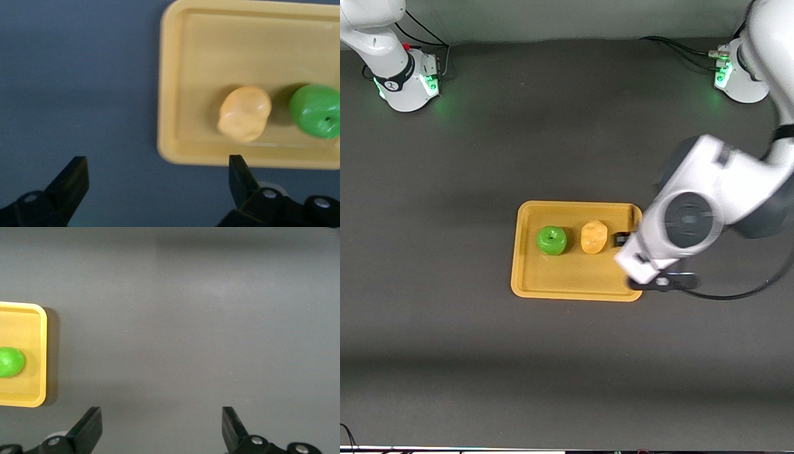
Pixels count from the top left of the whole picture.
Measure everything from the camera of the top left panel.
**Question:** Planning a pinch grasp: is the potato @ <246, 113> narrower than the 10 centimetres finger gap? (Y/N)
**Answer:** Y

